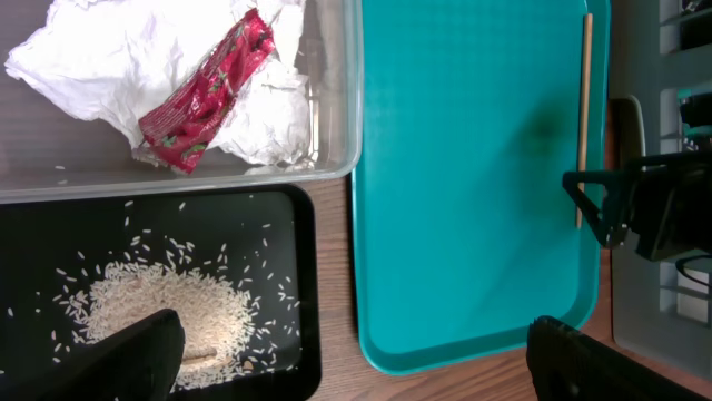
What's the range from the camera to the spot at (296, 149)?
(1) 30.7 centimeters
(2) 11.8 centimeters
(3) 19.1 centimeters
(1)
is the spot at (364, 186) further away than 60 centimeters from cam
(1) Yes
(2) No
(2)
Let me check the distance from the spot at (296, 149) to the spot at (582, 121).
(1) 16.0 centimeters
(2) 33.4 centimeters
(2)
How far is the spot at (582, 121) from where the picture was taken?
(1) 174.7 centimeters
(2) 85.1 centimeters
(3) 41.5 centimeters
(3)
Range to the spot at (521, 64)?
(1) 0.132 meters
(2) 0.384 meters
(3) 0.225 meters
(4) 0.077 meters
(2)
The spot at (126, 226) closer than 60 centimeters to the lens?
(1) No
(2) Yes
(2)
